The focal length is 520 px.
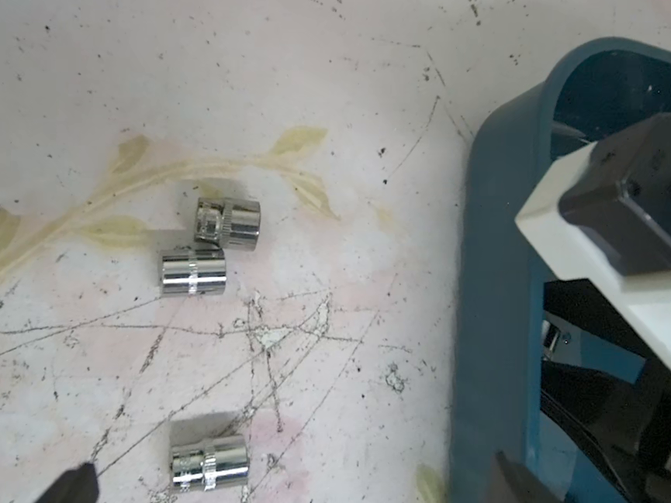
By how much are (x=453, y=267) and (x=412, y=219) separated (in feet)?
0.103

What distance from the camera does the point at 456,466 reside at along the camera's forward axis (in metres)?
0.251

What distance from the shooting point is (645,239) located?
0.148 m

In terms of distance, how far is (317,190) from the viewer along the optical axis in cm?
24.1

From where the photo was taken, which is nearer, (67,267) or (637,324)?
(637,324)

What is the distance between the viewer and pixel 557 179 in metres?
0.167

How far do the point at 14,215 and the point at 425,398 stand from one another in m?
0.195

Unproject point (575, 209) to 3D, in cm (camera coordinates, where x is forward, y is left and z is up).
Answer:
(15.2, -6.6, 1.2)

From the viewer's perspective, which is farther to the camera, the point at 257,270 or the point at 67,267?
the point at 257,270

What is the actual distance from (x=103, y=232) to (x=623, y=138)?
0.603 feet

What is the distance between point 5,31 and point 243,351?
15.5cm

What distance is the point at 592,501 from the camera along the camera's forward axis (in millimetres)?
293

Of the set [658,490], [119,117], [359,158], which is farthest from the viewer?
[359,158]

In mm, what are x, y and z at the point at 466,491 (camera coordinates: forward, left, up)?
(241, -55, -96)

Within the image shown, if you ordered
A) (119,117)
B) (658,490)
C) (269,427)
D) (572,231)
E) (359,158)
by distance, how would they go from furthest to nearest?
1. (359,158)
2. (269,427)
3. (119,117)
4. (658,490)
5. (572,231)

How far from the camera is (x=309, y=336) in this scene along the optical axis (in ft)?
0.779

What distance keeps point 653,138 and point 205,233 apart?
151 mm

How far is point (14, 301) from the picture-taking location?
19.0 cm

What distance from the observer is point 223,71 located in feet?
0.738

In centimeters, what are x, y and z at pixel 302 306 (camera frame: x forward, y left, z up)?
(23.6, 1.6, -2.2)

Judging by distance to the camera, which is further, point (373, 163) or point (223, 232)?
point (373, 163)

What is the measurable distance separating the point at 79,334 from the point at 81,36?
11.3 centimetres

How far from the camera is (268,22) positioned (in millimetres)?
234
